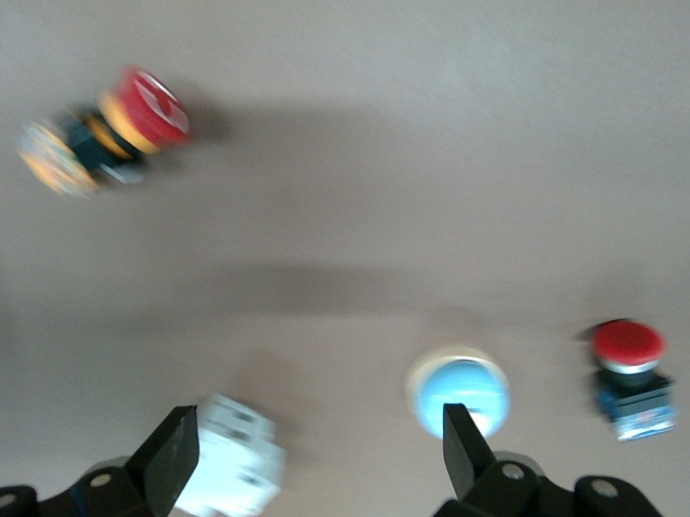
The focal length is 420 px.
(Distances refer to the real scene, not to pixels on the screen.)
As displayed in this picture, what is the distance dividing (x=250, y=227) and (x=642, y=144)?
0.233 m

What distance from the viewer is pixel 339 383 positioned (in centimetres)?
29.7

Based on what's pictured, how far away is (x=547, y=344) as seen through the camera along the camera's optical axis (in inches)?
11.20

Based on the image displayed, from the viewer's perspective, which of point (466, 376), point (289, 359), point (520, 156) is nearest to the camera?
point (520, 156)

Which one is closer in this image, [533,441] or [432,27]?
[432,27]

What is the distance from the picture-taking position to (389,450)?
0.319 metres

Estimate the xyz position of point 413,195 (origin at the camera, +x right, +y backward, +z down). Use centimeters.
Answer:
(3.9, -24.8, -3.8)

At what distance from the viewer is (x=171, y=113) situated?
21.5 cm

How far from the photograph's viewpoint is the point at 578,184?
24.5cm

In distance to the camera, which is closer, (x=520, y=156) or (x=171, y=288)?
(x=520, y=156)

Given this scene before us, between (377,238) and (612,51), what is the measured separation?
0.161 meters

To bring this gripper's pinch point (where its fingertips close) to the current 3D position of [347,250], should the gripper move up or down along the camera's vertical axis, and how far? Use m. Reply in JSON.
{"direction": "up", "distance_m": 0.066}

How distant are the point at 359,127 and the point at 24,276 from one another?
0.234 m

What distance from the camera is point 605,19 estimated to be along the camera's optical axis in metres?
0.214

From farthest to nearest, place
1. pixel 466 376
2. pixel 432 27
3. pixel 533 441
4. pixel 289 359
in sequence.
1. pixel 533 441
2. pixel 289 359
3. pixel 466 376
4. pixel 432 27

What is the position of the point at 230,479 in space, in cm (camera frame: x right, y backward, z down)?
(-8.0, -28.2, 15.0)

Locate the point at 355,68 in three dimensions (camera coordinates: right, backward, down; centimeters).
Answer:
(0.4, -22.3, -10.3)

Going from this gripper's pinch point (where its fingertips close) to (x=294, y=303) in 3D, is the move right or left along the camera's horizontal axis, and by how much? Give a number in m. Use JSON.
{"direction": "left", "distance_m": 0.024}

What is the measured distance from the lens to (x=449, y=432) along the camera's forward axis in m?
0.138

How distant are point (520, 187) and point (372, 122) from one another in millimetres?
96

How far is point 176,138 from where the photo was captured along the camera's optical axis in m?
0.216

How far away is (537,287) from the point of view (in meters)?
0.269

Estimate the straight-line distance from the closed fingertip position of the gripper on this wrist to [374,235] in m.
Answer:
0.122

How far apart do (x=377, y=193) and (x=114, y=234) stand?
164 mm

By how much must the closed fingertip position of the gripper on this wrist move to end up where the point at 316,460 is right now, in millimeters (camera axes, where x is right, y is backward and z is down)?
(-13, -159, 96)

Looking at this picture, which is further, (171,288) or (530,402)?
(530,402)

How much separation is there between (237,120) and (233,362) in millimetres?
162
